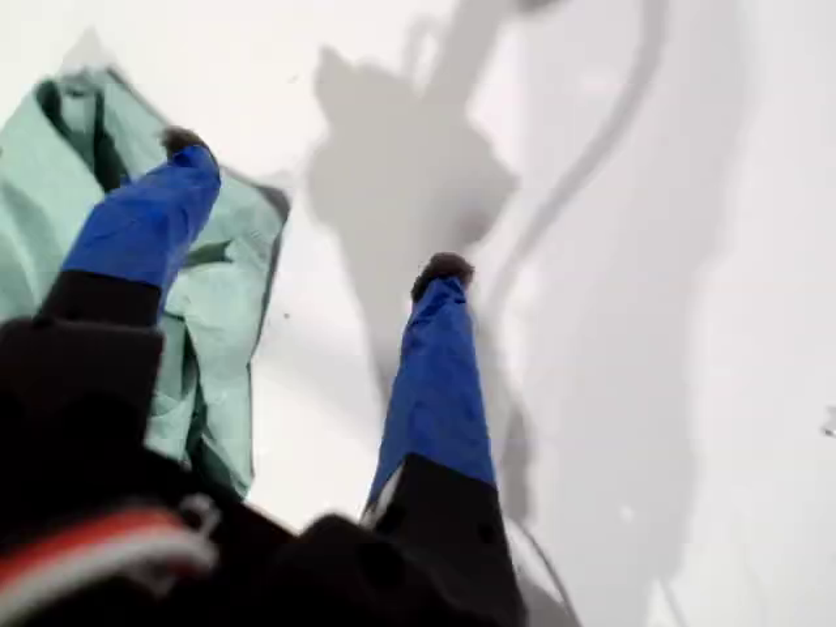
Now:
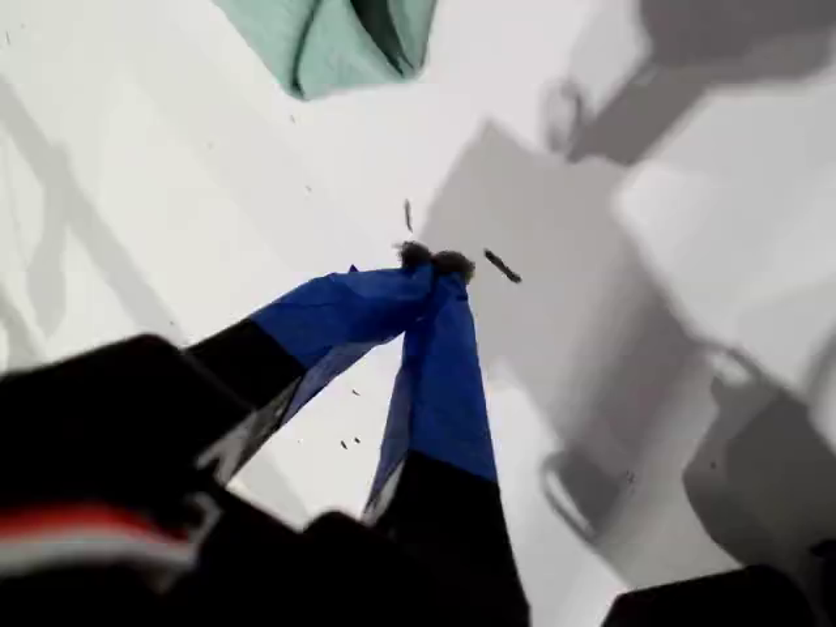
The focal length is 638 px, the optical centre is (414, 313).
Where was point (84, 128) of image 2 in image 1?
out of view
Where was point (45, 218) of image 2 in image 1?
out of view
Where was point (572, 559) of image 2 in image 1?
out of view
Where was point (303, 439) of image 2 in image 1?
out of view
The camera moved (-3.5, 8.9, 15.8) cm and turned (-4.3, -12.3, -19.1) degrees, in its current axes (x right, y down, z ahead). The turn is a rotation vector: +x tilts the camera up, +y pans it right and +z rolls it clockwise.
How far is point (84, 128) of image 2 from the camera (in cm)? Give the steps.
Same point in image 1: out of view, so can't triangulate
Estimated depth ≈ 31.9 cm
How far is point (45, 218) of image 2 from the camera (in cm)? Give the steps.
Same point in image 1: out of view, so can't triangulate
Estimated depth ≈ 35.9 cm
